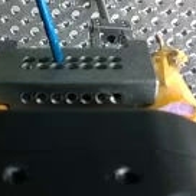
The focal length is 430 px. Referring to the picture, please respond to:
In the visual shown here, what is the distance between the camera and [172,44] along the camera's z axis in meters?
0.461

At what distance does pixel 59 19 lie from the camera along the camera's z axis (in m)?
0.437

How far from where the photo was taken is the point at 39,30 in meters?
0.441

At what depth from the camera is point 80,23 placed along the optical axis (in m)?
0.440

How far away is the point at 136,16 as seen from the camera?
44.3 cm

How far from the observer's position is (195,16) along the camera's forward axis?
0.448 m

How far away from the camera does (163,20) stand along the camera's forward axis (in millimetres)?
447

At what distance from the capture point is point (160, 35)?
454 mm

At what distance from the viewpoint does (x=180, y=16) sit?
0.447 m
